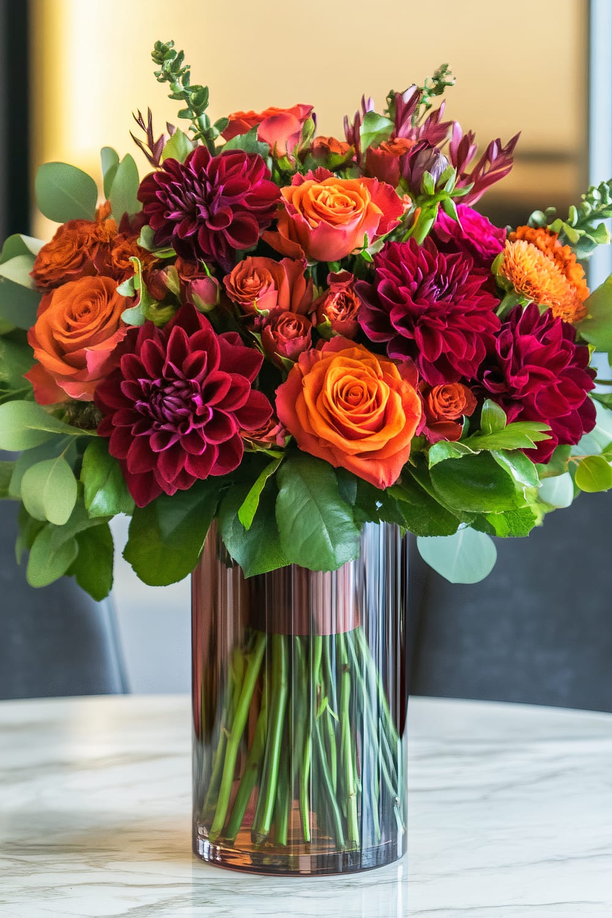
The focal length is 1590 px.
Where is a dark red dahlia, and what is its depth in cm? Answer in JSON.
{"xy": [180, 405], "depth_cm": 83.1}
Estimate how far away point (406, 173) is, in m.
0.895
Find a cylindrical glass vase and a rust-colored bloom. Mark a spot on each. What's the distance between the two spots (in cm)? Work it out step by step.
Cylindrical glass vase: pixel (300, 710), depth ≈ 92.0 cm
Rust-colored bloom: pixel (351, 409), depth ≈ 83.5 cm
Difference across the image ≈ 17.4 cm
Depth difference = 92.0 - 83.5 = 8.5 cm
Total distance = √(difference across the image² + depth difference²) = √(17.4² + 8.5²) = 19.4 cm
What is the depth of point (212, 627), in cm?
94.5
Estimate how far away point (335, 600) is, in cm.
92.3
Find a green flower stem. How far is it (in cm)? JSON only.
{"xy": [347, 745], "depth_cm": 92.5}
